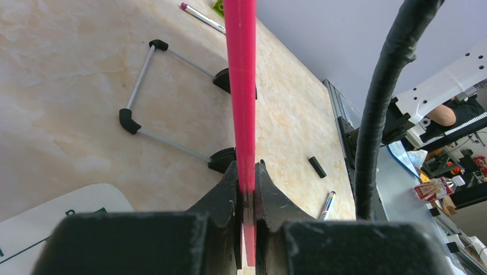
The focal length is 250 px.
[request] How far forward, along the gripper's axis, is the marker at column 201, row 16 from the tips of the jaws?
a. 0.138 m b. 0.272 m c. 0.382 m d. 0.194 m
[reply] c. 0.382 m
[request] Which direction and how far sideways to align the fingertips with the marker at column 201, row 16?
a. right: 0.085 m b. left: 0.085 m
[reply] b. left: 0.085 m
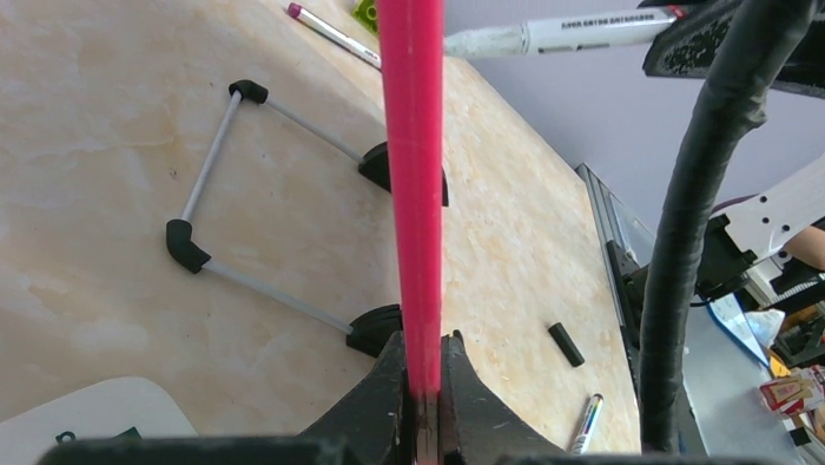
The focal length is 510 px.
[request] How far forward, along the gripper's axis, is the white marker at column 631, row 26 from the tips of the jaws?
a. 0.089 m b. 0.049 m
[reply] a. 0.089 m
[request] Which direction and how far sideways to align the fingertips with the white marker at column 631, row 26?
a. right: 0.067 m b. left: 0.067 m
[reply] a. right: 0.067 m
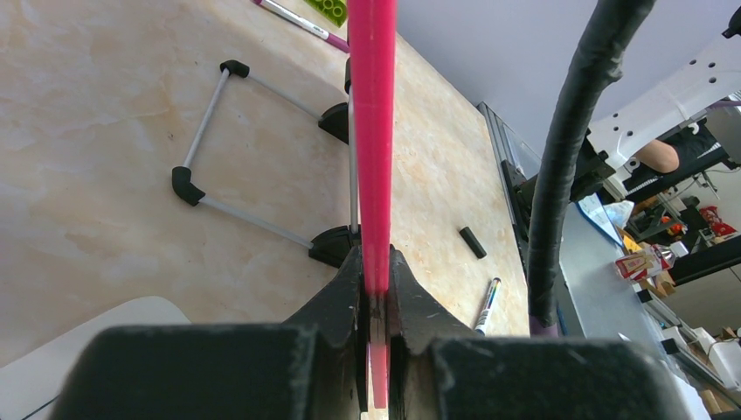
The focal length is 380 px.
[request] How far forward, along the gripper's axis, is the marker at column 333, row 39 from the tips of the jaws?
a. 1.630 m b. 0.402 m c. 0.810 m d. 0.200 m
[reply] b. 0.402 m
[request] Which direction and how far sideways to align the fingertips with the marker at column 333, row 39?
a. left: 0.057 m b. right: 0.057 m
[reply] a. left: 0.057 m
